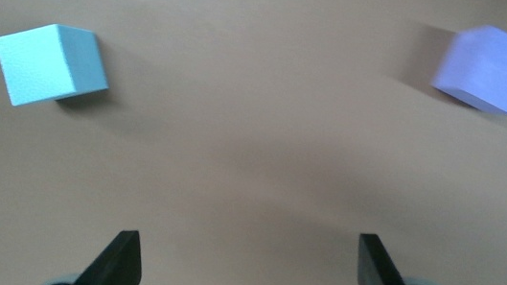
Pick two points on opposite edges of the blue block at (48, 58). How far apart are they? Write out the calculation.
Physical span ≈ 6.2 cm
Edges: (41, 26), (58, 97)
Span in pixels = √((58 - 41)² + (97 - 26)²) = 73 px
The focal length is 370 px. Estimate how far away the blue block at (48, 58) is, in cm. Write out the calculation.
Distance = focal length · physical span / span in pixels = 370 · 6.2 / 73 = 31.4 cm
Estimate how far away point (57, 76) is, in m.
0.319
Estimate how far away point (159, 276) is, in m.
0.399
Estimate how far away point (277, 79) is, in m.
0.381
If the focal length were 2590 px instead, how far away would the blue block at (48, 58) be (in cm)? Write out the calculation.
Distance = focal length · physical span / span in pixels = 2590 · 6.2 / 73 = 220.0 cm
